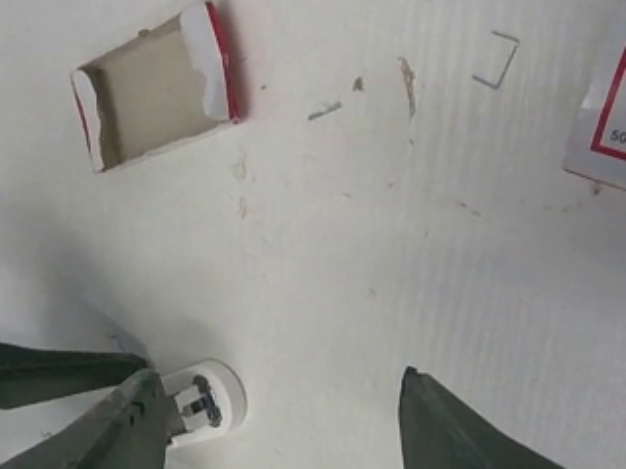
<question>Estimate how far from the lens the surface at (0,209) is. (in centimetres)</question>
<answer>34.9 cm.</answer>
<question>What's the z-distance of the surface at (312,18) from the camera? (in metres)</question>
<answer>0.228 m.</answer>
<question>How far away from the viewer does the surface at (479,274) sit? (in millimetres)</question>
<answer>209 mm.</answer>
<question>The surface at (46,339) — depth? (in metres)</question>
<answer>0.345 m.</answer>
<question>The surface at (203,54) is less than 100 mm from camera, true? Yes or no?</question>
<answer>No.</answer>
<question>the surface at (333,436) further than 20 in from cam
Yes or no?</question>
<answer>No.</answer>
